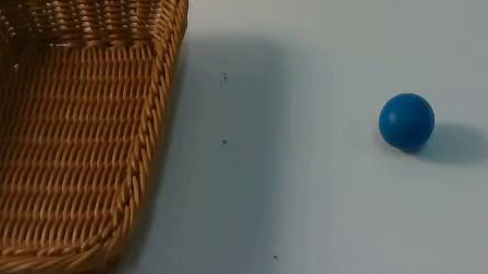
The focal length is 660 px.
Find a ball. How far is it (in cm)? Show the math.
Location: (407, 122)
Edges: (395, 147), (419, 94)
Size in the image = √((419 - 395)² + (147 - 94)²) = 58 px
True size ≈ 4.3 cm
Depth = focal length × true size / size in the image = 660 × 4.3 / 58 = 48.9 cm
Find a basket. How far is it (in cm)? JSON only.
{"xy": [65, 116], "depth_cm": 52.8}
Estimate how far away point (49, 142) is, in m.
0.511
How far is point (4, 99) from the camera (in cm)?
54.5
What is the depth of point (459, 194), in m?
0.474
